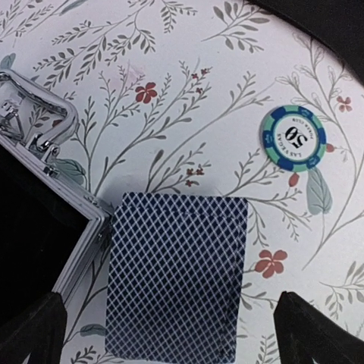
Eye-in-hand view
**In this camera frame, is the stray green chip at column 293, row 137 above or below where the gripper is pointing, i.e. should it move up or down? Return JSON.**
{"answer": "up"}

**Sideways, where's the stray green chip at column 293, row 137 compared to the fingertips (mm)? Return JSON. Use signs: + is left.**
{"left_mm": -71}

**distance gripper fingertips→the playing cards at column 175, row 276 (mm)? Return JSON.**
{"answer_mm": 25}

